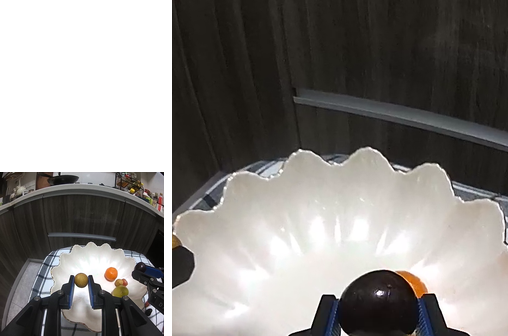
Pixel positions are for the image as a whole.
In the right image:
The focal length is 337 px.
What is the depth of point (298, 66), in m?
0.633
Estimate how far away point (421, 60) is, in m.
0.521
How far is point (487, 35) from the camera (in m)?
0.443
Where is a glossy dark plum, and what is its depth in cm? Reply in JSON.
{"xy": [379, 313], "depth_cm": 10.5}
